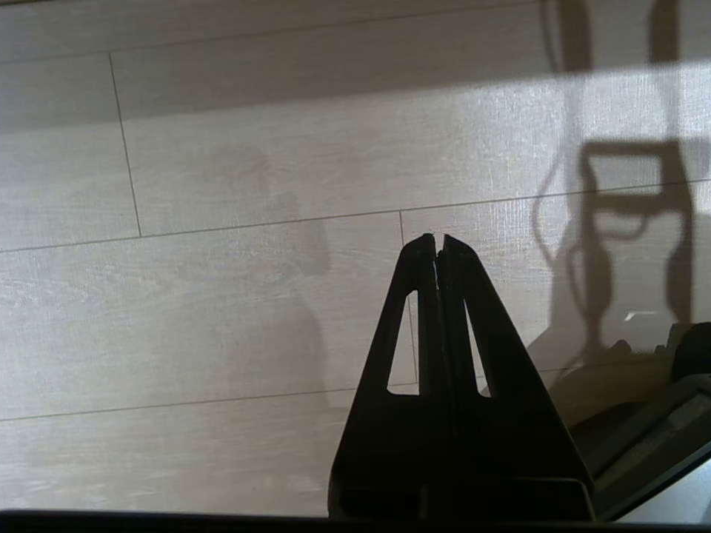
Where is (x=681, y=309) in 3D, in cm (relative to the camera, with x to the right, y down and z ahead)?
(36.5, 4.8, 50.8)

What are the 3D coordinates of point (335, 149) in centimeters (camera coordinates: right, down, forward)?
(-1.9, -12.5, 51.9)

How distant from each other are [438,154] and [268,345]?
0.285m

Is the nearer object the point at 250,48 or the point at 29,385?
the point at 250,48

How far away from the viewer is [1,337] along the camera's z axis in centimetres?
58.8

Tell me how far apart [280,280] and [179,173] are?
158 millimetres

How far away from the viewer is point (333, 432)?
56.7 cm

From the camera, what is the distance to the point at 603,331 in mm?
520

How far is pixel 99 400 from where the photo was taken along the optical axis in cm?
58.9

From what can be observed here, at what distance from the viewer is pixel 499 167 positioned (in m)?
0.505

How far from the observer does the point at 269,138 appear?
1.720ft

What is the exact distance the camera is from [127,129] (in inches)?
21.17

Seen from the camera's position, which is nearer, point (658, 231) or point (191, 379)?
point (658, 231)

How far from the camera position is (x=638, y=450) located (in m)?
0.335

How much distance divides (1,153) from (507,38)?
1.823ft

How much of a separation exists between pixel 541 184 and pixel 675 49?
0.191 meters

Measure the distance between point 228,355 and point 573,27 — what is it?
1.686 feet

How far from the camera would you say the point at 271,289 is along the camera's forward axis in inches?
21.60

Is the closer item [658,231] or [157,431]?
[658,231]

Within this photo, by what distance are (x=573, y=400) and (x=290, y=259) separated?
0.361 meters

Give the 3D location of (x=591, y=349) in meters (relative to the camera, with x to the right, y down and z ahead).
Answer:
(0.268, 0.094, 0.525)
